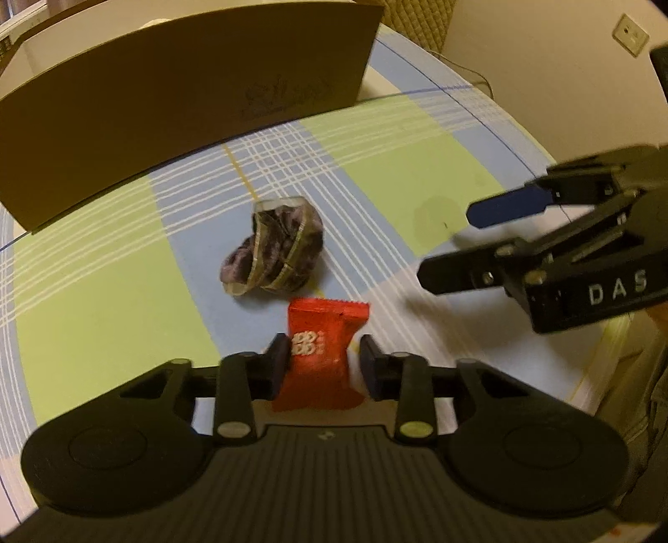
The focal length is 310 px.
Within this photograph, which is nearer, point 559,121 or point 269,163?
point 269,163

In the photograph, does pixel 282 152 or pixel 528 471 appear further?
pixel 282 152

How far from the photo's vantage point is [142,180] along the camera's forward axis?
0.215 metres

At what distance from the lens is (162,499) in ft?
0.120

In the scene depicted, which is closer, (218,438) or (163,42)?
(218,438)

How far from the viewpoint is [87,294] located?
0.165 metres

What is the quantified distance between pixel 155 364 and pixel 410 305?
0.165 meters

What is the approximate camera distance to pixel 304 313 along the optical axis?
15.5 cm

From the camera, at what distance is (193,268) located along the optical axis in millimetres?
188

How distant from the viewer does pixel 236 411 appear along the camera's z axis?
0.068 m

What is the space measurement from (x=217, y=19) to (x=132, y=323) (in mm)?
201

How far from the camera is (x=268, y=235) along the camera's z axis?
15.0cm

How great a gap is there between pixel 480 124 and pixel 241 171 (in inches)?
11.80

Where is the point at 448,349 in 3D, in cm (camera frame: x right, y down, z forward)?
(7.9, 5.4, 18.9)

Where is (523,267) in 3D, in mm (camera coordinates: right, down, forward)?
(67, 0, 92)

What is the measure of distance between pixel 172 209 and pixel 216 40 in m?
0.126

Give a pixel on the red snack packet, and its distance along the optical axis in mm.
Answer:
[319,361], 141 mm

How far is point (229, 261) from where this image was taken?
0.534 feet
